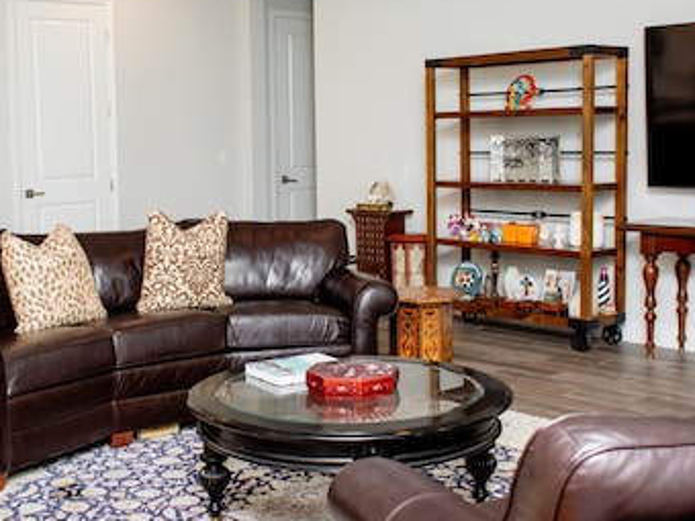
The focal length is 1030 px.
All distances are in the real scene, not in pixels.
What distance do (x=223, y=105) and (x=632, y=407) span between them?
4.83 meters

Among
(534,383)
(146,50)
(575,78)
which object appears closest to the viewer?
(534,383)

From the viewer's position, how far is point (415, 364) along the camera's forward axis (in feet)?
12.8

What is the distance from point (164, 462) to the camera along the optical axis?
156 inches

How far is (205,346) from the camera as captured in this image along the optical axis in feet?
14.5

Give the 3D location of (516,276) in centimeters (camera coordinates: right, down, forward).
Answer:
(102, 10, 643)

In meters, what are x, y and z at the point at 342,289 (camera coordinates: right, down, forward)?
(-0.03, 0.13, 4.84)

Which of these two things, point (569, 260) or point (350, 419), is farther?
point (569, 260)

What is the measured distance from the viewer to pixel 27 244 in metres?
4.38

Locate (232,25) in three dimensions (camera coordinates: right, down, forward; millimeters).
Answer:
(-971, -1979, 8574)

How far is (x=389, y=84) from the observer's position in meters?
7.45

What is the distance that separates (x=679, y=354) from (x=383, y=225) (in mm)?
2155

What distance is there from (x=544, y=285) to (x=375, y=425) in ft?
11.8

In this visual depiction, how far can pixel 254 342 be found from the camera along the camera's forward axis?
4551 millimetres

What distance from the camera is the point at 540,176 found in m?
6.33

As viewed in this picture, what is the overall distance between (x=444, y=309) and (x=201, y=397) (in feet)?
7.68

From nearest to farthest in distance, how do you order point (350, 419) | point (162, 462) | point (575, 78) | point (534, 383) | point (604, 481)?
point (604, 481) < point (350, 419) < point (162, 462) < point (534, 383) < point (575, 78)

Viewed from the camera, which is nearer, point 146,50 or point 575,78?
point 575,78

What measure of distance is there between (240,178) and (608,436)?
7.36 m

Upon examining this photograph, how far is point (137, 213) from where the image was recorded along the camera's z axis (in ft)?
26.6

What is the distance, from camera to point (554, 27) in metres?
6.39

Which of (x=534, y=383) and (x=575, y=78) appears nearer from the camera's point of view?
(x=534, y=383)

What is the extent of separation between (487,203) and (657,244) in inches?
61.1
